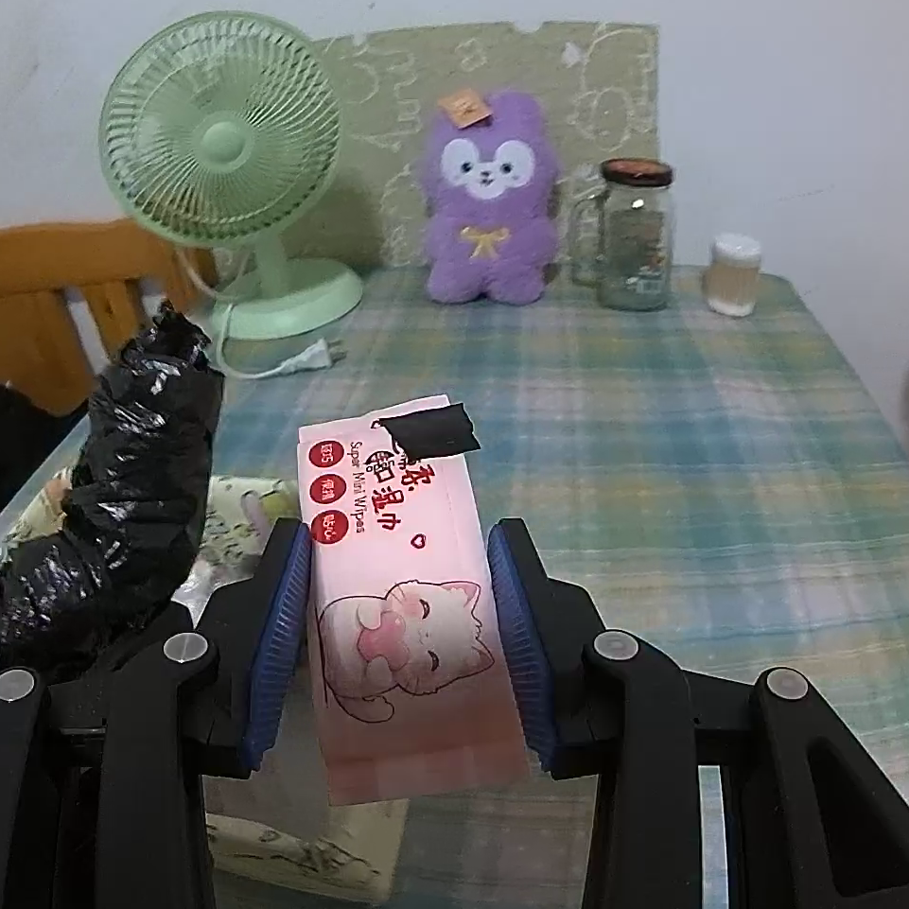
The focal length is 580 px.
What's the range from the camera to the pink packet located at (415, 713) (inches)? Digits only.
3.9
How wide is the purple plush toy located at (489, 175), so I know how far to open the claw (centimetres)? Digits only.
12.4
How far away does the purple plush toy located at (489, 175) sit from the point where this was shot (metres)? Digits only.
0.534
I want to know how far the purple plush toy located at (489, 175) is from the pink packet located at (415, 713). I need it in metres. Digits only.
0.518
